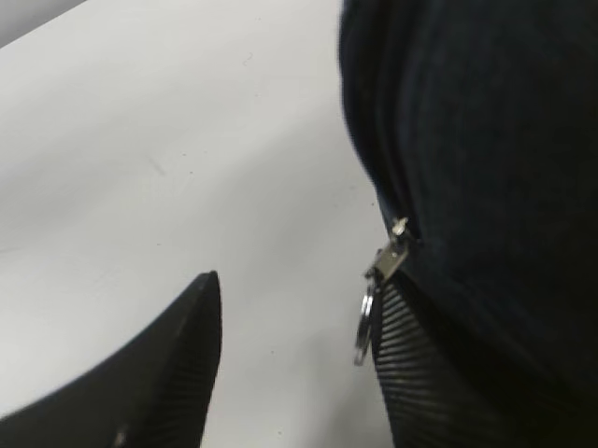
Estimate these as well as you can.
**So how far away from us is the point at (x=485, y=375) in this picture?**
7.4 centimeters

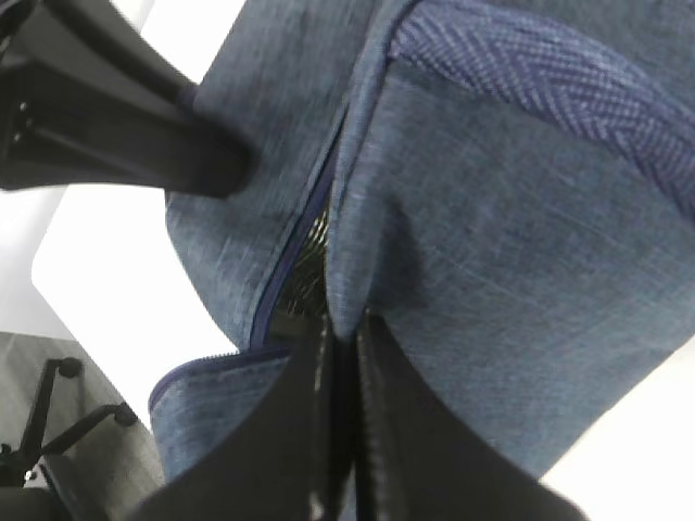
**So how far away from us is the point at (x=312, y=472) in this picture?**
6.4 centimeters

